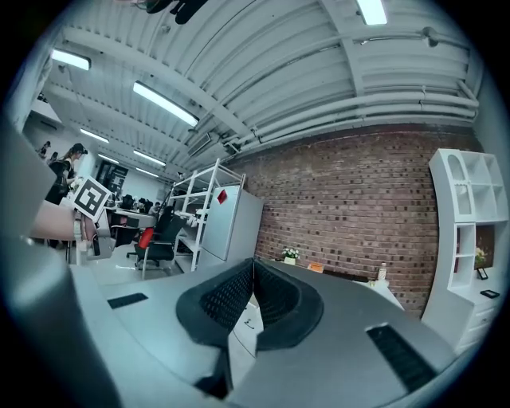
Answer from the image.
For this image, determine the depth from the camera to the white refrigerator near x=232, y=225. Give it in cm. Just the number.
126.9

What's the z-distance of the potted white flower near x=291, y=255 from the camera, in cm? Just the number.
124.1

